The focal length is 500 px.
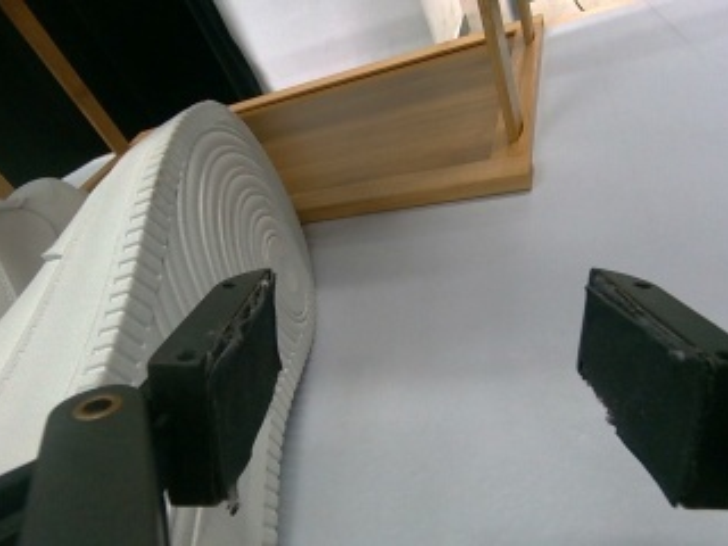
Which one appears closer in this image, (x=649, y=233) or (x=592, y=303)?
(x=592, y=303)

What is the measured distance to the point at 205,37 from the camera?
5.226ft

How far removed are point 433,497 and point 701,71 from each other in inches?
10.58

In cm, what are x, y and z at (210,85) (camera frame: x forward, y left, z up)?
(167.9, 51.3, 63.0)

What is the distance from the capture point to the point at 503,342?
187mm

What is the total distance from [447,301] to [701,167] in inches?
5.07

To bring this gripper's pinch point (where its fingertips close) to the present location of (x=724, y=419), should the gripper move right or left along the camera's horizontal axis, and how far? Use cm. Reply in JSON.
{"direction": "right", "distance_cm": 3.4}

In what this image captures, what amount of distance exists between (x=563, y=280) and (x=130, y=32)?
1.727 m

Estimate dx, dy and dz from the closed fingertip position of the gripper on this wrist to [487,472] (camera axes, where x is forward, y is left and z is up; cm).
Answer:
(4.2, -2.5, -5.6)

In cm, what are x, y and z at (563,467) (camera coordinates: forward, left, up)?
(14.6, -6.0, -5.9)

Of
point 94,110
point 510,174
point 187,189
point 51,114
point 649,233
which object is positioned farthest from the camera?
point 51,114

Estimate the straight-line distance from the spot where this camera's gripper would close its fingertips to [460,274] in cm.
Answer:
11.5

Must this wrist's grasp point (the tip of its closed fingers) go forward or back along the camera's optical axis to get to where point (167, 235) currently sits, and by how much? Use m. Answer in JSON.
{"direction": "forward", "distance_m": 0.034}

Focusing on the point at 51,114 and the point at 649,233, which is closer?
the point at 649,233

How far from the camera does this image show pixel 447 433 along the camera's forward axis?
16.9 cm

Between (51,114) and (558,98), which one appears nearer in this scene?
(558,98)

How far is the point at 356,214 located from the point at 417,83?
0.161 metres

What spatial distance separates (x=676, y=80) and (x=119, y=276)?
0.294 m

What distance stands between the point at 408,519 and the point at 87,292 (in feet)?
0.374

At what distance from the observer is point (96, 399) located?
67mm

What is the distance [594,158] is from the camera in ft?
0.804

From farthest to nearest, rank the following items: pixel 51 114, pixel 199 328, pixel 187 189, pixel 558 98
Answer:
pixel 51 114 → pixel 558 98 → pixel 187 189 → pixel 199 328

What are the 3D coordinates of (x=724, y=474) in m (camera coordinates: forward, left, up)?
(0.065, -0.050, -0.028)

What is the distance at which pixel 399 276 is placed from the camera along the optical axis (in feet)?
0.782

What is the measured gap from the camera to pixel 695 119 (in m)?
0.237

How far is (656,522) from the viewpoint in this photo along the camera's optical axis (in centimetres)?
12.6

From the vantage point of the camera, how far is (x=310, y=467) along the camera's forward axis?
0.181 m
